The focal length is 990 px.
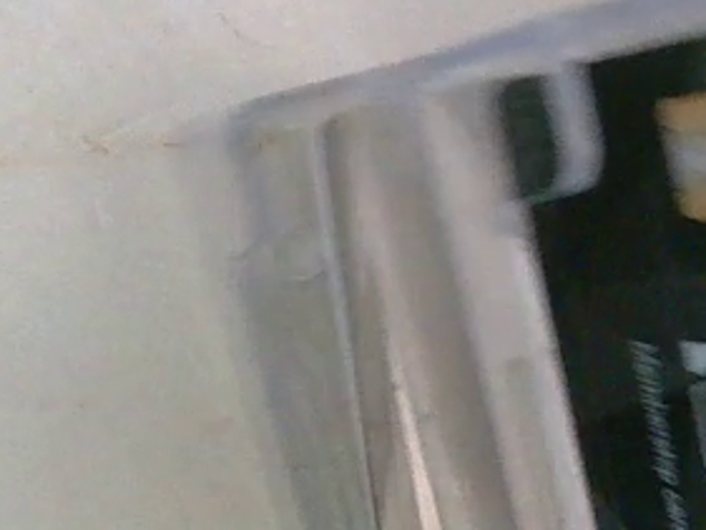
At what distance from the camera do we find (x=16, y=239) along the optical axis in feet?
0.403

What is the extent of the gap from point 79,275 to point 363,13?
49 mm

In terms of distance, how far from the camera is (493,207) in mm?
126

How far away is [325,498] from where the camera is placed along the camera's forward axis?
13.3cm

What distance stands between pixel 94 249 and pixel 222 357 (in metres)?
0.021

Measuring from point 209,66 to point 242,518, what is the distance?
0.059 m

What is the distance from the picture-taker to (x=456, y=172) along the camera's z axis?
0.126m

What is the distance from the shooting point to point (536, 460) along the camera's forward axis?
130 millimetres

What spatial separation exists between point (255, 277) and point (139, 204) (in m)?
0.017

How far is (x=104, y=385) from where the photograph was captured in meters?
0.127

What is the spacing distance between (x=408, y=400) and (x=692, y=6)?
0.218 feet

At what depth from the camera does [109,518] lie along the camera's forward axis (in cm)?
12.9

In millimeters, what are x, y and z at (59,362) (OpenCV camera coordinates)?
(-37, 12, 125)

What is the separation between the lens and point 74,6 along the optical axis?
0.121 metres

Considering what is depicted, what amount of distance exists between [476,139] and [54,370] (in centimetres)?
6.1

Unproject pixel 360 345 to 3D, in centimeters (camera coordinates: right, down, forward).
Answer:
(0.1, 1.0, 12.7)

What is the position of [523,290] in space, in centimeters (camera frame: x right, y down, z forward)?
(2.2, 0.3, 12.8)

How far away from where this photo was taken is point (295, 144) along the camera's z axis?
0.127 metres
